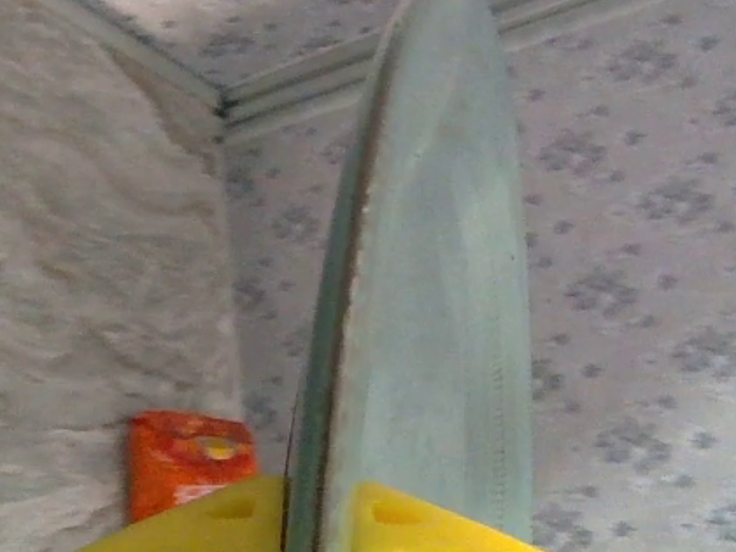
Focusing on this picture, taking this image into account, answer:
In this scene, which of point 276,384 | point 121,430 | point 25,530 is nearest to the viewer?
point 25,530

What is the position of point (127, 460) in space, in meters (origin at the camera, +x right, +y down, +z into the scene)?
(-0.159, 0.121, 0.442)

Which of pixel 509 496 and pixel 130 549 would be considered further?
pixel 509 496

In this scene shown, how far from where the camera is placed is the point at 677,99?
1.793 feet

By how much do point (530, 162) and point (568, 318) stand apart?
0.132 meters

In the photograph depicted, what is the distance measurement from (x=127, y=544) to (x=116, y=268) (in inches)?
16.77

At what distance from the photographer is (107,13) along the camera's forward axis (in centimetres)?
51.4

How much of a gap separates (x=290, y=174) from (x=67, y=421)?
0.348 m

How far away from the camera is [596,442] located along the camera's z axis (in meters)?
0.535

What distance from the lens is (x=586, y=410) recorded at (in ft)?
1.774

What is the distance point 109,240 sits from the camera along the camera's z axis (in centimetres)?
46.4

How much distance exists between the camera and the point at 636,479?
522 mm

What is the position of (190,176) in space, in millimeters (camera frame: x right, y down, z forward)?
(-151, -85, 571)

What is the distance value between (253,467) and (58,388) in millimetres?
165

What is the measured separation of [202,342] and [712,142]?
0.418 meters

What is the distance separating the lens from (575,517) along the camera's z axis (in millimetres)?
533

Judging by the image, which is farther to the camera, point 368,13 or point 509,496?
point 368,13

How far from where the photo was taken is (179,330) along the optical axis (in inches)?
20.49

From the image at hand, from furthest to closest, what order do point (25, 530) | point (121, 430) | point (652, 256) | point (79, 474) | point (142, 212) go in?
1. point (652, 256)
2. point (142, 212)
3. point (121, 430)
4. point (79, 474)
5. point (25, 530)

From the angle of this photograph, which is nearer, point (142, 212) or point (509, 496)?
point (509, 496)

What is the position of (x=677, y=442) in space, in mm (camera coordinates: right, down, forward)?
(221, 119, 516)

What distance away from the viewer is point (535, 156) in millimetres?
581

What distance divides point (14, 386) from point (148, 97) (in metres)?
0.265
